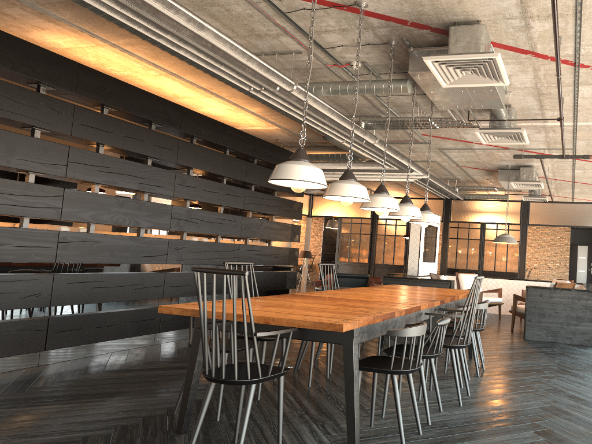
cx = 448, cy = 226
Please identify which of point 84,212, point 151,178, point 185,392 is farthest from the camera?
point 151,178

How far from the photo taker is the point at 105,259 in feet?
15.6

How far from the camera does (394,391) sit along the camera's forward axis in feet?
9.50

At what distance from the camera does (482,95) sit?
4.97 m

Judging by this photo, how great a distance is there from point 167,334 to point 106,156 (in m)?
2.12

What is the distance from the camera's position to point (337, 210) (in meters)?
13.0

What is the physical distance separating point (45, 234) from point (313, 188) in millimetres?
2841

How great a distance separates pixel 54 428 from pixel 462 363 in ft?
9.11

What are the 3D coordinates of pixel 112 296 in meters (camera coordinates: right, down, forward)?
(-3.37, 0.70, 4.83)

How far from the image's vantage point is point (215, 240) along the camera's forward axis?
642 cm

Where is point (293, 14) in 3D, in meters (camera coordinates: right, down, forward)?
(-1.29, -1.76, 3.98)

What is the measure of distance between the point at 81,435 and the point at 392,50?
3.74 metres

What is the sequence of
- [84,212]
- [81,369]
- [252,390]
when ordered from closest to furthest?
[252,390], [81,369], [84,212]

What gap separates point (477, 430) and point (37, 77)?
182 inches

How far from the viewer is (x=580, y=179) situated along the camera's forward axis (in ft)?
34.7

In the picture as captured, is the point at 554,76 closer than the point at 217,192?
Yes

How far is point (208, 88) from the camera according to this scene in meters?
5.98

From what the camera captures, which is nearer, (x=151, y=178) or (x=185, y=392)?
(x=185, y=392)

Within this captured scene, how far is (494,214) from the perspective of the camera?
39.3 feet

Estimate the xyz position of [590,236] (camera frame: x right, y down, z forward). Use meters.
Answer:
(5.44, 0.38, 18.43)

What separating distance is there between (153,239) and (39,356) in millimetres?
1486

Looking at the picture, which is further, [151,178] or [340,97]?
[340,97]

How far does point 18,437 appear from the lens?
8.90 feet
